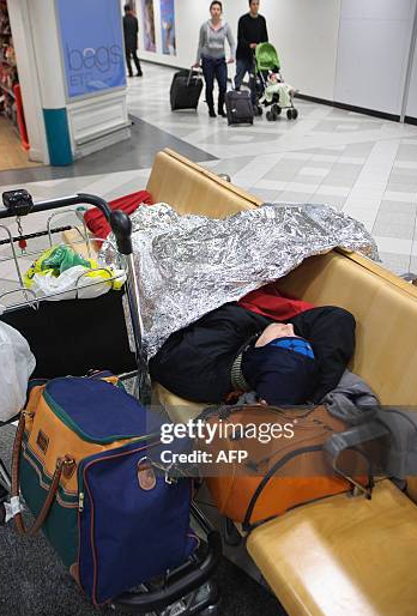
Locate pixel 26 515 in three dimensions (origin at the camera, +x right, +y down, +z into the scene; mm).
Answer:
(-669, 767, 1955)

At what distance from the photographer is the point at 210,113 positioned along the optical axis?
9.01 m

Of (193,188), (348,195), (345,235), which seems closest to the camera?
(345,235)

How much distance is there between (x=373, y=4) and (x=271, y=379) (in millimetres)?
8911

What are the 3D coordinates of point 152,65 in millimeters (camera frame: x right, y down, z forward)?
(-1707, -7414, 16562)

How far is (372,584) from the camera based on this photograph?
4.13 ft

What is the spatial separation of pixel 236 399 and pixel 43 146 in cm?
575

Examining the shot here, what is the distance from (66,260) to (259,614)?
137 cm

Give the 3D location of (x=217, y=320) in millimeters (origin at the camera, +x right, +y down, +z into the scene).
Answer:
(32, 46, 1958)

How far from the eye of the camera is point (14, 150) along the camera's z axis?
743 centimetres

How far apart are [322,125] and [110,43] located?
350 cm

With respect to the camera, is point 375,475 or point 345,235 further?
point 345,235

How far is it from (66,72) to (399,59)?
17.0 feet

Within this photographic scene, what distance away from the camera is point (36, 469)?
153 cm

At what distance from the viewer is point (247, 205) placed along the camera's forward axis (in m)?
2.64

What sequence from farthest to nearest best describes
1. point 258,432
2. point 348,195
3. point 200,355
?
1. point 348,195
2. point 200,355
3. point 258,432

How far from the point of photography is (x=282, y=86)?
8.57 metres

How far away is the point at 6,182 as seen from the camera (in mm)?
6108

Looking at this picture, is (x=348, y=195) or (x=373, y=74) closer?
(x=348, y=195)

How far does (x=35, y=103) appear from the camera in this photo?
21.2 ft

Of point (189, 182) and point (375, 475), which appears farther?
point (189, 182)

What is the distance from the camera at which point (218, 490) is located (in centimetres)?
150

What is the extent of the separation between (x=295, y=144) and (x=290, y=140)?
0.68 feet
